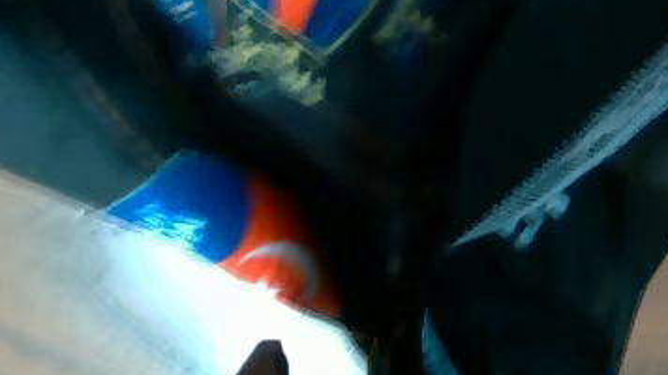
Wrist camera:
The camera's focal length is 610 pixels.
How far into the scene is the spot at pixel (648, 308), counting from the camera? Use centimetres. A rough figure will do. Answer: From the viewpoint of this photo, the spot at pixel (648, 308) is 12 cm away.
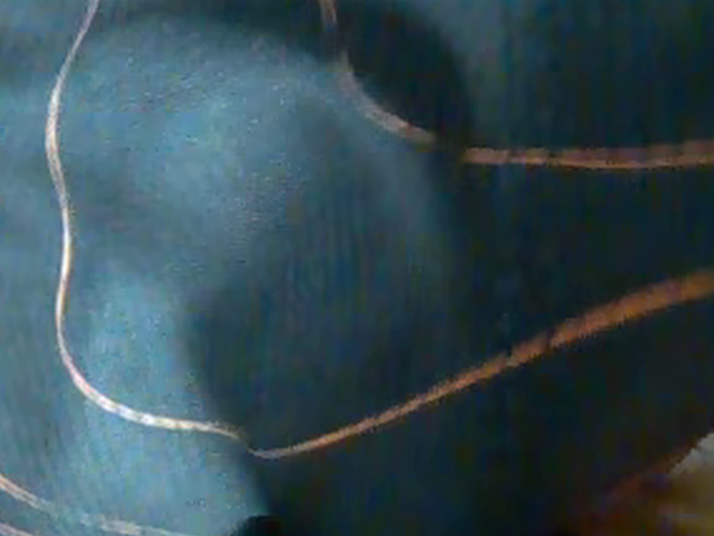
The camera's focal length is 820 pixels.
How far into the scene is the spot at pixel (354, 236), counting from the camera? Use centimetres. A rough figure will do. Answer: From the viewpoint of this photo, the spot at pixel (354, 236) is 8 cm away.
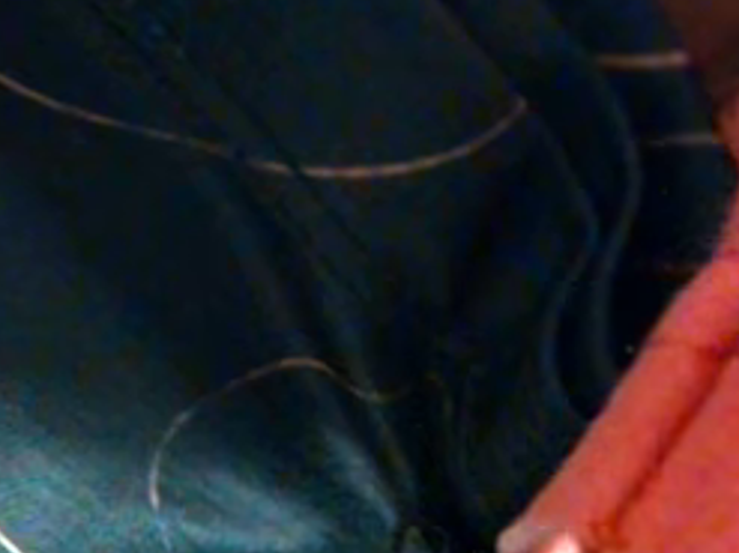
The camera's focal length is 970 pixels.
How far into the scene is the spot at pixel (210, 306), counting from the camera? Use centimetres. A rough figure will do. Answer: From the viewpoint of this photo, the spot at pixel (210, 306) is 9 cm away.
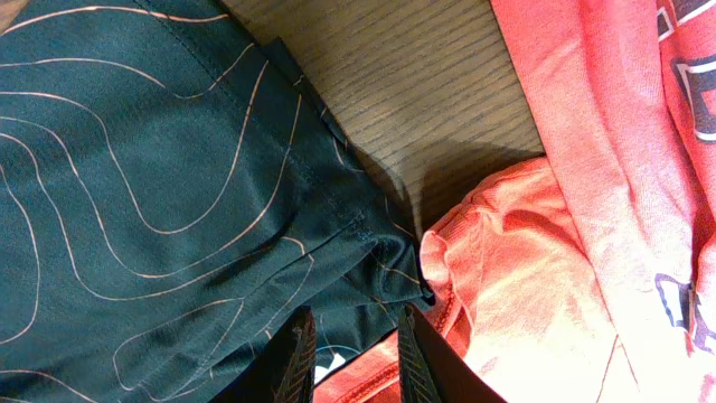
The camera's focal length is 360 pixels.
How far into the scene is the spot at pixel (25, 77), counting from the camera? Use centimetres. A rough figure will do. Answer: From the viewpoint of this photo, the spot at pixel (25, 77) is 13 cm away.
